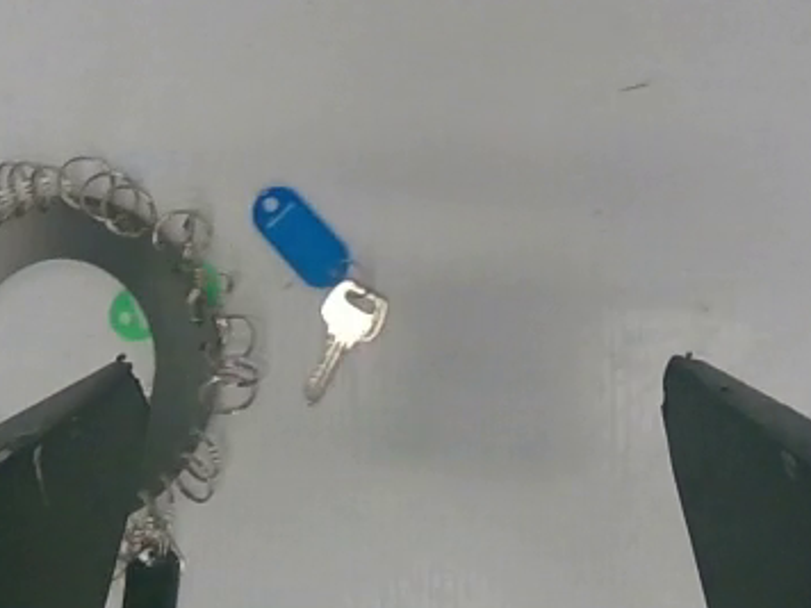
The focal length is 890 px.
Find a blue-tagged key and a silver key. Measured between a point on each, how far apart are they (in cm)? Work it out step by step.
Blue-tagged key: at (288, 224), depth ≈ 36.3 cm
Silver key: at (354, 310), depth ≈ 36.0 cm
Difference in the image plane ≈ 4.4 cm
Depth difference = 36.3 − 36.0 = 0.3 cm
Straight-line distance = √(difference in the image plane² + depth difference²) = √(4.4² + 0.3²) = 4.4 cm
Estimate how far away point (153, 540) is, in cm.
36.4
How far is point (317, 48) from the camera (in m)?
0.367
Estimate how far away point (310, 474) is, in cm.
35.9
